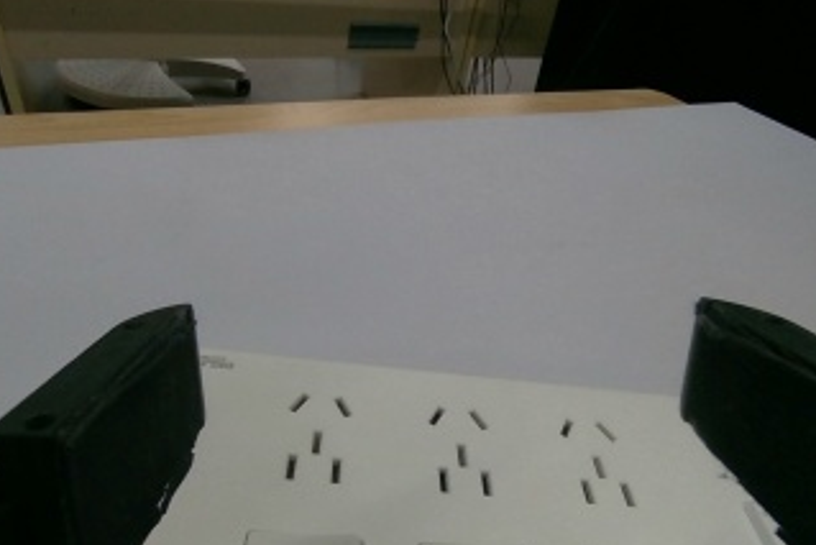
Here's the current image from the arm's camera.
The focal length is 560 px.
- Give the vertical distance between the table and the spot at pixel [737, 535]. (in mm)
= 23
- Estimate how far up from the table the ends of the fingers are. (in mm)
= 88
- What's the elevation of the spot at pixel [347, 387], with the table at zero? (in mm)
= 23
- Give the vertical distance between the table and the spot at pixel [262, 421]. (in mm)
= 23
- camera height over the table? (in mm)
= 161
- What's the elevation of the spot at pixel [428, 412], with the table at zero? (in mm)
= 23
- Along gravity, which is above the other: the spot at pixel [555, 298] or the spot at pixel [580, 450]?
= spot at pixel [580, 450]
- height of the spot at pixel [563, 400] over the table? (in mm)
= 23
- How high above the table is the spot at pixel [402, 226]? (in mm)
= 0
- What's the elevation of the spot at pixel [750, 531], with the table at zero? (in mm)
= 23
